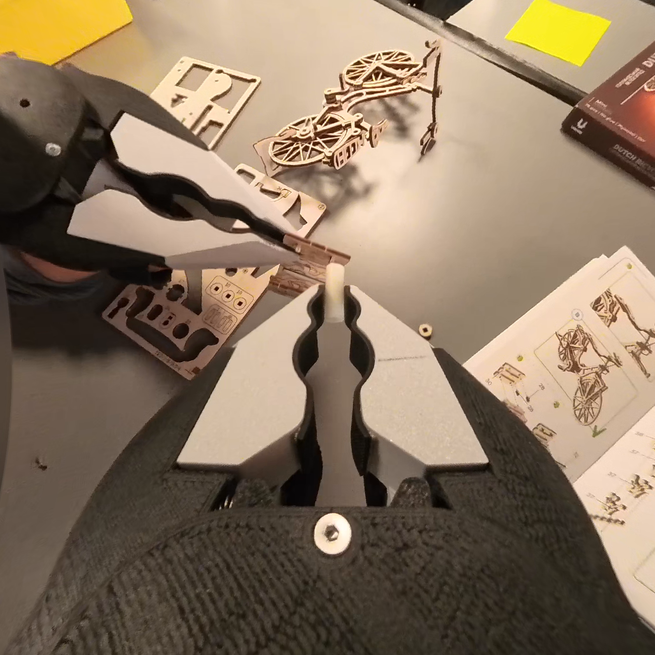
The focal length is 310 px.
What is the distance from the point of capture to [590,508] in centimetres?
16.7

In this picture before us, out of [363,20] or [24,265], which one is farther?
[363,20]

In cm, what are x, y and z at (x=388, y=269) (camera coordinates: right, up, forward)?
(4.6, 4.4, 23.2)

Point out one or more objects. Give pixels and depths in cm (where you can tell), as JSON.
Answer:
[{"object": "dark box", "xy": [649, 104], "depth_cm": 23.8}, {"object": "short white peg", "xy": [333, 296], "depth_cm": 14.7}, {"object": "grey table", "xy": [447, 225], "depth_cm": 24.0}, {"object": "open instruction booklet", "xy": [568, 387], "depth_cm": 18.3}, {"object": "small ring", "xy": [425, 331]}, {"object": "yellow note", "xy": [556, 27], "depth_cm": 29.9}]

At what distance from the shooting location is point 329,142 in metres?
0.24

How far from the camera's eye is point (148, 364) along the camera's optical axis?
22.2cm

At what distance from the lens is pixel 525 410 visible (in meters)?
0.18

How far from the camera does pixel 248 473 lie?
0.214 feet

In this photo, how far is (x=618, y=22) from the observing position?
296mm

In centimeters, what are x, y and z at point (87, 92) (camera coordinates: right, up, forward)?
(-11.0, 10.9, 14.4)

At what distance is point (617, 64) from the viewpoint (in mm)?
280

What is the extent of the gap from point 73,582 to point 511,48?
1.491ft

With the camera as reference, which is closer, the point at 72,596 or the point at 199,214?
the point at 72,596

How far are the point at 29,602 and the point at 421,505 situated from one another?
253 mm

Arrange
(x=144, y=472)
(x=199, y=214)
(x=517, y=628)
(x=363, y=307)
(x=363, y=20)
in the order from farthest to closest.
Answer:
(x=363, y=20) > (x=199, y=214) > (x=363, y=307) > (x=144, y=472) > (x=517, y=628)

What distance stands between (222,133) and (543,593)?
340 mm

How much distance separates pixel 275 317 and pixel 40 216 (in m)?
0.12

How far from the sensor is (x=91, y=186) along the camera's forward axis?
0.16 meters
